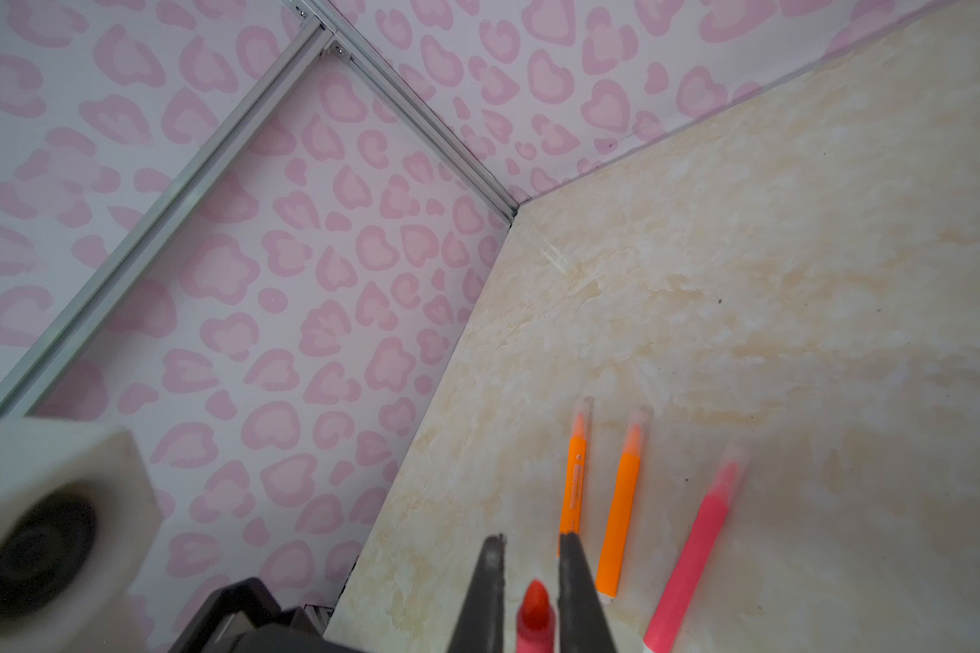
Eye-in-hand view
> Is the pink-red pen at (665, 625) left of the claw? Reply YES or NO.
NO
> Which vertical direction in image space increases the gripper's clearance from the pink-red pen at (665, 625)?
up
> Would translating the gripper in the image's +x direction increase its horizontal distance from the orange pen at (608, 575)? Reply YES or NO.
NO
